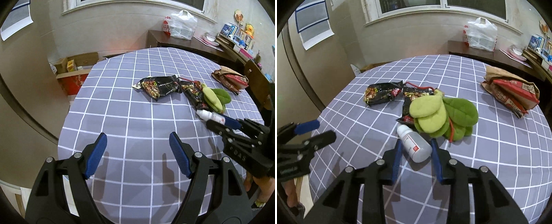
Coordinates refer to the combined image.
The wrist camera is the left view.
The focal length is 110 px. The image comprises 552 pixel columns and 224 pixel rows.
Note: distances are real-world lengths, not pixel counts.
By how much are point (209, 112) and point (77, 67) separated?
127.3cm

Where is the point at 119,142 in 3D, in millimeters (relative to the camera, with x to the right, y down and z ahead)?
(-27, 50, 140)

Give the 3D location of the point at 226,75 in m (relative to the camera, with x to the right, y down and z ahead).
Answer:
(0.241, -0.084, 0.208)

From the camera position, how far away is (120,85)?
20.9 centimetres

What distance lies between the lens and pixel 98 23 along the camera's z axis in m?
0.697

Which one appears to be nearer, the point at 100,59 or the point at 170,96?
the point at 170,96

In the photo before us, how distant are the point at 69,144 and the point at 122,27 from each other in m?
1.013

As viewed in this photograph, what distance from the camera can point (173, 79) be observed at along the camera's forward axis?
20.4 cm

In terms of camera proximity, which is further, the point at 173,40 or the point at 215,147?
the point at 173,40

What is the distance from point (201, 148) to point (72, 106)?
0.769ft

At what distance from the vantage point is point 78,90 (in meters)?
1.033

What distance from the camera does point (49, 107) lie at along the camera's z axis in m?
0.608

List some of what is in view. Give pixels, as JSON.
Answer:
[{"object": "large beige cabinet", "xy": [22, 86]}]

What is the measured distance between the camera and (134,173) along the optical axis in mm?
115

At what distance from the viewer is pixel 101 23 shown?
27.70 inches

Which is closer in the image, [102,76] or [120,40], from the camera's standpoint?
[102,76]

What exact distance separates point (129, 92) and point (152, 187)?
164 millimetres

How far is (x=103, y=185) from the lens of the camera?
0.101 m
